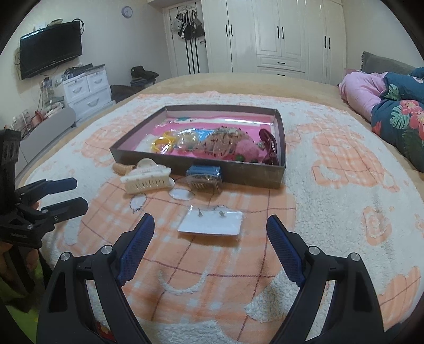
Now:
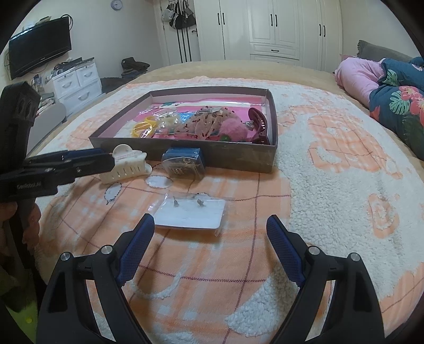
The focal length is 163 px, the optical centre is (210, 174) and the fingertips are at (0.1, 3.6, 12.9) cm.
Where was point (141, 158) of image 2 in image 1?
[166, 173]
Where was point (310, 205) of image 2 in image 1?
[312, 216]
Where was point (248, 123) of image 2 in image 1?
[260, 143]
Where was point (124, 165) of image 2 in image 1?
[149, 178]
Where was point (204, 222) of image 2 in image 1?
[224, 230]
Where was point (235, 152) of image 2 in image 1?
[249, 171]
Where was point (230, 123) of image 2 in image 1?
[244, 145]
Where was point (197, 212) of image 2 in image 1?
[218, 221]
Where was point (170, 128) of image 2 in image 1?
[189, 145]
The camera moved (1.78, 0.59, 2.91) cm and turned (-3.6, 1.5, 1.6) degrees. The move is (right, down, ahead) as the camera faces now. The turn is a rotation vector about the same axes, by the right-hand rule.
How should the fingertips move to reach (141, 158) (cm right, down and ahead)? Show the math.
In image 1: (166, 173)
Lens distortion: too large to triangulate
Estimated depth ≈ 18.1 cm
Right of the camera ≈ -8.2 cm
Down from the camera ≈ -1.8 cm
From the fingertips = (right, down, depth) - fingertips = (-8.2, -1.8, 18.1) - (0.1, 3.6, 12.9) = (-8.3, -5.4, 5.2) cm
Is that point where the fingertips would close? no
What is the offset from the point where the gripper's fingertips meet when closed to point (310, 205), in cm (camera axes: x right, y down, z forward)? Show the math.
In image 1: (312, 216)
Lens distortion: too large to triangulate
Estimated depth ≈ 13.7 cm
Right of the camera ≈ 9.9 cm
Down from the camera ≈ 3.1 cm
From the fingertips = (right, down, depth) - fingertips = (9.9, 3.1, 13.7) - (0.1, 3.6, 12.9) = (9.8, -0.5, 0.8) cm
Is that point where the fingertips would close? no
